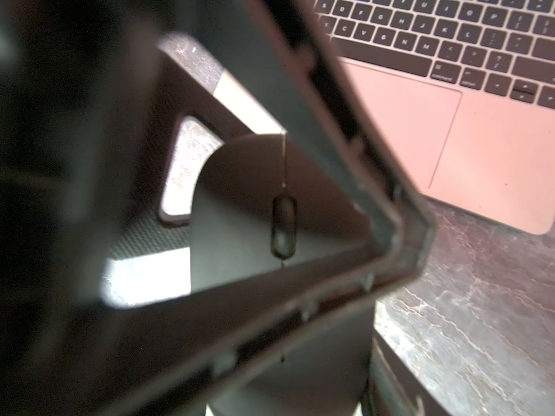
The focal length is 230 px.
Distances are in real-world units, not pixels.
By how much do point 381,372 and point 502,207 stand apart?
0.609 ft

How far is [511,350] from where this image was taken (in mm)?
173

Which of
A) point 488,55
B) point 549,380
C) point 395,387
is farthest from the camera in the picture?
point 488,55

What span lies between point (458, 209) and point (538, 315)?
3.52 inches

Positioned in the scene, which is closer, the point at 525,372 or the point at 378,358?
the point at 378,358

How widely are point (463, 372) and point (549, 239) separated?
117mm

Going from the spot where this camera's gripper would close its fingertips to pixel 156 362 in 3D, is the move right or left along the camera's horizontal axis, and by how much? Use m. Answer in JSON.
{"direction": "left", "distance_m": 0.019}

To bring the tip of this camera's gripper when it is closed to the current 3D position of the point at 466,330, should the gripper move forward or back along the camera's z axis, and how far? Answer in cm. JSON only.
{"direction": "forward", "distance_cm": 8.4}

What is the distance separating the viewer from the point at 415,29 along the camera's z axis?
21.2 centimetres

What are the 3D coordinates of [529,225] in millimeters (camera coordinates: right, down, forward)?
(192, 13, 175)

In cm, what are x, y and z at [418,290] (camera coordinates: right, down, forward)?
(11.6, 6.3, 19.0)

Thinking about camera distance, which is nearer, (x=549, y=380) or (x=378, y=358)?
(x=378, y=358)

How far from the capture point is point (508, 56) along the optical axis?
0.629ft

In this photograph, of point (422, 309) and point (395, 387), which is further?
point (422, 309)

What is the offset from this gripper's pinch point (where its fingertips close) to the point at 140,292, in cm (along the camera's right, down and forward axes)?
(-14.4, 3.2, 15.0)

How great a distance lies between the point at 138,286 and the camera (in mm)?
247

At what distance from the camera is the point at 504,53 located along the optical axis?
0.634ft

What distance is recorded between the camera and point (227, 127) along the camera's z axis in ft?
0.293

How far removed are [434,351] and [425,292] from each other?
4.1 cm

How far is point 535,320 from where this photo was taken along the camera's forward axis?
0.567 feet

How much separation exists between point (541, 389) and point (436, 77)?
0.238 metres

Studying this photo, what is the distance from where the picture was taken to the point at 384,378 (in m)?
0.072

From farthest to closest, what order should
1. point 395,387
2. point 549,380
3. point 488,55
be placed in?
point 488,55
point 549,380
point 395,387

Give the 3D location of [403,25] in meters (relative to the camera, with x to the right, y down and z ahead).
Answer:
(0.118, -0.160, 0.215)

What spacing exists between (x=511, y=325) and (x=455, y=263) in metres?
0.054

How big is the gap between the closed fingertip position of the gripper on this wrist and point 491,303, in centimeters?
18.5

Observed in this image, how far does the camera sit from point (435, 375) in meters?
0.182
